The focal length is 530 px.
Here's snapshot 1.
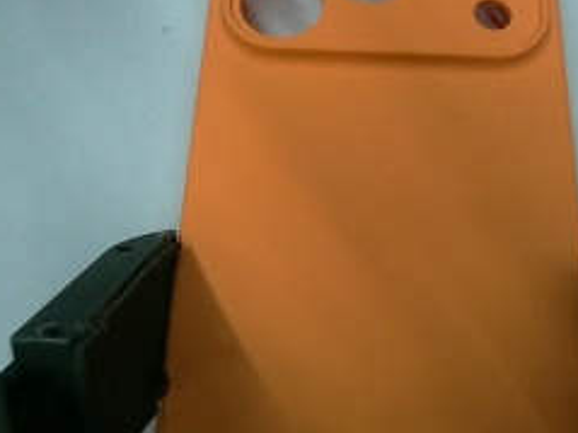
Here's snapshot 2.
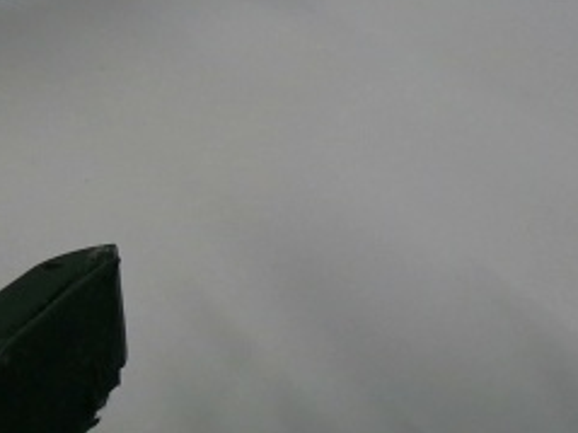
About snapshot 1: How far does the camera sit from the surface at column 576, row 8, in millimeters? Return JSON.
{"estimate_mm": 120}
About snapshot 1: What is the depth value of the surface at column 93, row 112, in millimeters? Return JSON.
{"estimate_mm": 122}
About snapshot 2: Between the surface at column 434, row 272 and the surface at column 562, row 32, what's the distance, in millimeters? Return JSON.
{"estimate_mm": 174}
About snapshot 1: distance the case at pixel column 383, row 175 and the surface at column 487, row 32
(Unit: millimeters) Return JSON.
{"estimate_mm": 34}
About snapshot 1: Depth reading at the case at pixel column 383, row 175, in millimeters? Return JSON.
{"estimate_mm": 87}
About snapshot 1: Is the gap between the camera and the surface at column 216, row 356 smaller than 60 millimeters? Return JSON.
{"estimate": false}
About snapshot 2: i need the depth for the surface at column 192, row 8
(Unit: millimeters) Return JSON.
{"estimate_mm": 282}
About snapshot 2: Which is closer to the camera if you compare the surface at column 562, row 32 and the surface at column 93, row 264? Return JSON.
{"estimate": "surface at column 93, row 264"}
